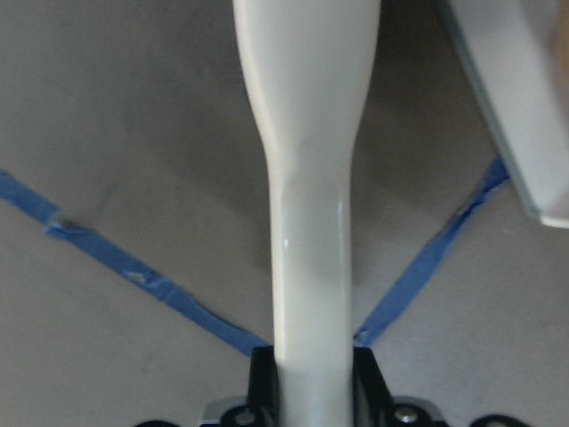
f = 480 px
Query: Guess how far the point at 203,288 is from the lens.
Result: about 8.0 in
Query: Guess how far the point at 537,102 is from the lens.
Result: about 6.9 in
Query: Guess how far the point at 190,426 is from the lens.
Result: about 8.8 in
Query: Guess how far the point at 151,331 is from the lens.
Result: about 8.3 in
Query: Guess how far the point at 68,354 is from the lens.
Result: about 8.6 in
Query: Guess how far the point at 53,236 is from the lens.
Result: about 7.9 in
